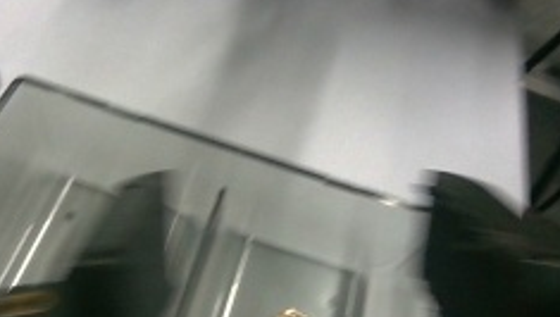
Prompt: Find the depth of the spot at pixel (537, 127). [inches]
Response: Roughly 40.8 inches from the viewpoint.

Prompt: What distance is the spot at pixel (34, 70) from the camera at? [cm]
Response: Approximately 19.2 centimetres.

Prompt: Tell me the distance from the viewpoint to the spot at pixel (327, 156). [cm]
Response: Depth: 19.9 centimetres.

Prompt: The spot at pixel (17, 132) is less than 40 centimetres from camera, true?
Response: Yep.

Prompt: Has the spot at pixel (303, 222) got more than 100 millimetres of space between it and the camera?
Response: Yep.

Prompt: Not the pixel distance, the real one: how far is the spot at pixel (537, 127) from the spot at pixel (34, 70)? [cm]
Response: Around 103.1 centimetres.

